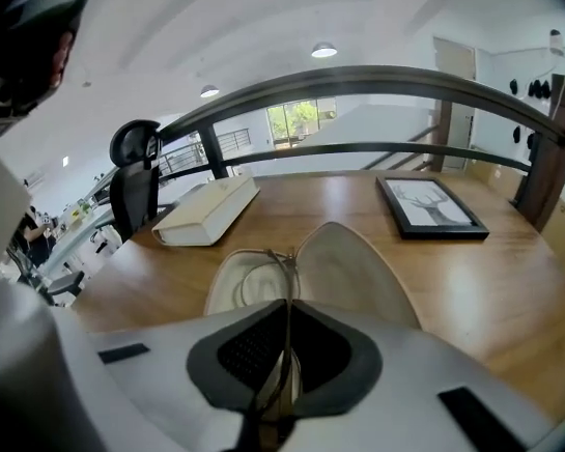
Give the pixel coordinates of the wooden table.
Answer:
(479, 282)

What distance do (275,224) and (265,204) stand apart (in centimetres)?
8.1

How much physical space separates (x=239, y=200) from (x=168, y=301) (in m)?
0.219

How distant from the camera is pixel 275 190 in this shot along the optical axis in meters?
0.384

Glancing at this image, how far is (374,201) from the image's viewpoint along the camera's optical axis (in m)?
0.260

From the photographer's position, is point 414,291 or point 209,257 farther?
point 209,257

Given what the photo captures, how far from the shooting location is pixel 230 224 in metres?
0.297

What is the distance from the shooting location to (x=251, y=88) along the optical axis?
1.292 feet

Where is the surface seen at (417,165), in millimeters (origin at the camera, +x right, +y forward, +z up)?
(1607, 1419, 723)

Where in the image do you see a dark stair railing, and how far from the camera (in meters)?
(375,86), 0.285 meters

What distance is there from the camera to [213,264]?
22.0 cm

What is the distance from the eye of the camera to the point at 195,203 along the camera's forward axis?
1.004ft

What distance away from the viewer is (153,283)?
0.211 metres

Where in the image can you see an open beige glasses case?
(350, 267)

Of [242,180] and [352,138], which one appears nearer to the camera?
[242,180]

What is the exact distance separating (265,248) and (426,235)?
22.7 centimetres

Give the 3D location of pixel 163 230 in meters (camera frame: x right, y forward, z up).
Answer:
(-0.231, 0.265, -0.010)

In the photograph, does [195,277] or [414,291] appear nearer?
[414,291]

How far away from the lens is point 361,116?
1384 mm

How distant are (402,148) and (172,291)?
64.3cm
